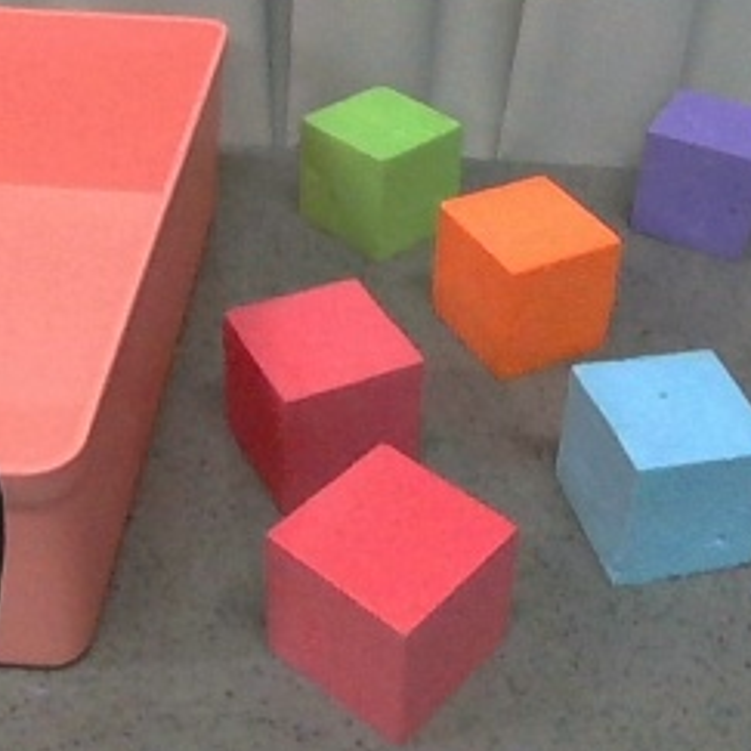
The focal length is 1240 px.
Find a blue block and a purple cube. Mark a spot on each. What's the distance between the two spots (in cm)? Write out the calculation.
Blue block: at (666, 465), depth: about 43.2 cm
Purple cube: at (709, 149), depth: about 63.0 cm
Offset across the image: about 14.5 cm
Depth offset = 63.0 - 43.2 = 19.8 cm
Total distance = sqrt(offset across the image^2 + depth offset^2) = sqrt(14.5^2 + 19.8^2) = 24.5 cm
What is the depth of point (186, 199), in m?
0.539
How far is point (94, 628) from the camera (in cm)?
42.8
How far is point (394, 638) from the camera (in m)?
0.370
